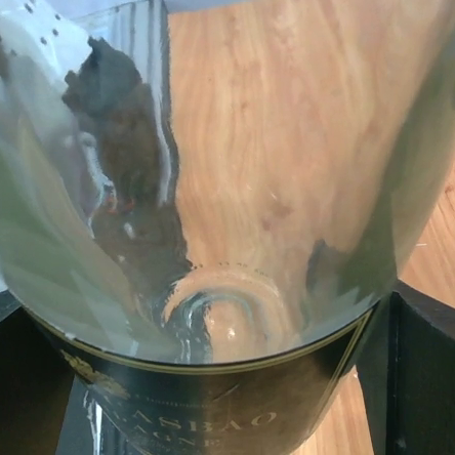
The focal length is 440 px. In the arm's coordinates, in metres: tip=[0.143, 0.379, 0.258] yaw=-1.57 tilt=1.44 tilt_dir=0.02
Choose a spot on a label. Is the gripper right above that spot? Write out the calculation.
Label: at (244, 408)
Where the gripper would land: (278, 392)
Gap right in the picture ~ 0.014 m (as if seen from straight overhead; perspective puts the point's pixel left of the landing spot)
Gap up in the picture ~ -0.050 m
Picture right, in the arm's axes = (cos(yaw), sin(yaw)) = (cos(-1.57), sin(-1.57)) = (0.001, -1.000)
Picture up, in the arm's axes = (-sin(yaw), cos(yaw)) = (1.000, 0.001)
Move = gap right * picture right + gap up * picture up = 0.014 * (0.001, -1.000) + (-0.050) * (1.000, 0.001) = (-0.050, -0.014) m
New position = tip + move = (0.143, 0.379) + (-0.050, -0.014) = (0.093, 0.365) m
Length of the move = sqrt((-0.050)**2 + (-0.014)**2) = 0.052 m
Lined up (within 0.02 m)? 0.052 >= 0.02, so no
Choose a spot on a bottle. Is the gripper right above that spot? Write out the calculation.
Bottle: at (190, 157)
Where the gripper would land: (278, 392)
Gap right in the picture ~ 0.014 m (as if seen from straight overhead; perspective puts the point's pixel left of the landing spot)
Gap up in the picture ~ -0.024 m (as if seen from straight overhead; perspective puts the point's pixel above the landing spot)
Picture right, in the arm's axes = (cos(yaw), sin(yaw)) = (cos(-1.57), sin(-1.57)) = (0.001, -1.000)
Picture up, in the arm's axes = (-sin(yaw), cos(yaw)) = (1.000, 0.001)
Move = gap right * picture right + gap up * picture up = 0.014 * (0.001, -1.000) + (-0.024) * (1.000, 0.001) = (-0.024, -0.014) m
New position = tip + move = (0.143, 0.379) + (-0.024, -0.014) = (0.119, 0.365) m
Length of the move = sqrt((-0.024)**2 + (-0.014)**2) = 0.028 m
Lined up (within 0.02 m)? 0.028 >= 0.02, so no
